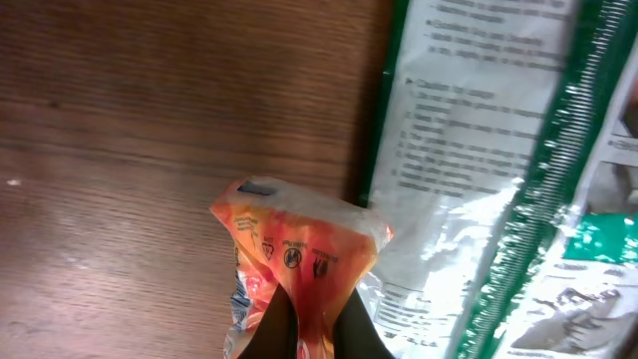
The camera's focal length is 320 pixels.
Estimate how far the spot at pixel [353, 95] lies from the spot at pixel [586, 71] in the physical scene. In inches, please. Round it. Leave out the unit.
3
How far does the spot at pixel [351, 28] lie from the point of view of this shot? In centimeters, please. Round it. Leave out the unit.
12
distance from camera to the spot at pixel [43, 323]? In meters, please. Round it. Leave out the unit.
0.16
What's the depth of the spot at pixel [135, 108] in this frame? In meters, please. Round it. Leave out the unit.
0.13
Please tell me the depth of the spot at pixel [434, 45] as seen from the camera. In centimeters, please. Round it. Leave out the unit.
11
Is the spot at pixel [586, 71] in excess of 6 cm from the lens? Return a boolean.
true
